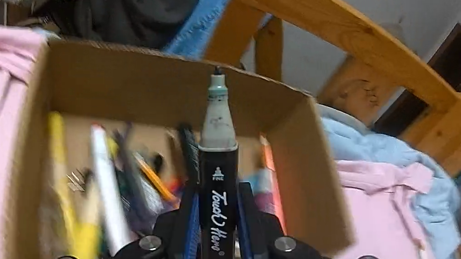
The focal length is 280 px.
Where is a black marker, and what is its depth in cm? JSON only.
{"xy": [217, 148], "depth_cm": 10.2}
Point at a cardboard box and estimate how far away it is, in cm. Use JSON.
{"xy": [86, 81], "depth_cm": 23.4}
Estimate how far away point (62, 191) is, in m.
0.21
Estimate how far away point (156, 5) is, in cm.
63.2
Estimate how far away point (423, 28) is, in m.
1.97
